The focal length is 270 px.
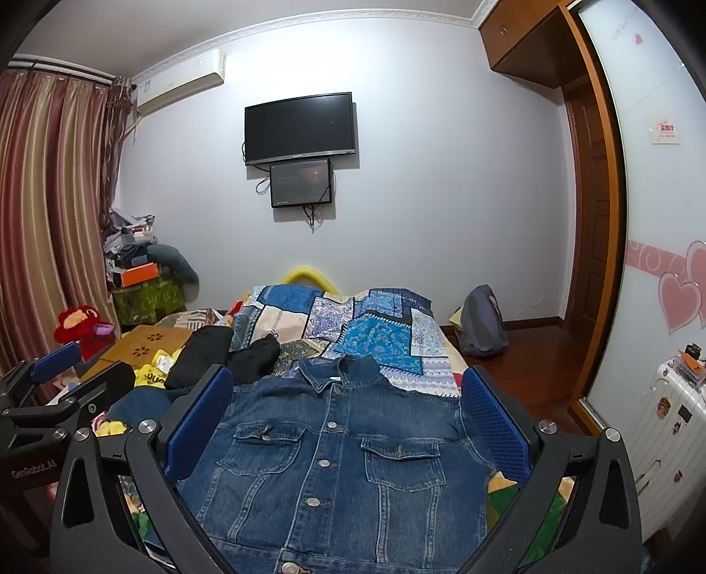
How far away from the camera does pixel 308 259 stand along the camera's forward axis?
1.778 meters

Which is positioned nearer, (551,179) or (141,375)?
(141,375)

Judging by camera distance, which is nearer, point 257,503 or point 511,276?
point 257,503

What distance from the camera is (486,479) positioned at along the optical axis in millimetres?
280

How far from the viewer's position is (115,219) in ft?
5.151

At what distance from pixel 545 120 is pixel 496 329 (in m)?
1.661

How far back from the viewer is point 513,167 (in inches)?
58.55

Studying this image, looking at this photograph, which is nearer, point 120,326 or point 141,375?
point 141,375

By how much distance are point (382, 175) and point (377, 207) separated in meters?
0.211

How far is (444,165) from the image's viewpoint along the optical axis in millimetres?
1536

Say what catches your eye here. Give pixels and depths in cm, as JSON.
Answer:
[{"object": "denim jacket", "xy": [336, 460], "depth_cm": 35.2}]

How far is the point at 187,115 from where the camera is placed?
1493 mm

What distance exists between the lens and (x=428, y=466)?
1.125 ft

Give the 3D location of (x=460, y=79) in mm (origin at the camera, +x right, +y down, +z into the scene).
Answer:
(805, -1472, 1330)

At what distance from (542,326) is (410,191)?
61.01 inches

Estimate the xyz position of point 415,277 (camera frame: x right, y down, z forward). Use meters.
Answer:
(0.472, -0.097, 1.770)

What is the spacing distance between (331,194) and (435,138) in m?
0.784

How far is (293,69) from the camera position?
1378 millimetres
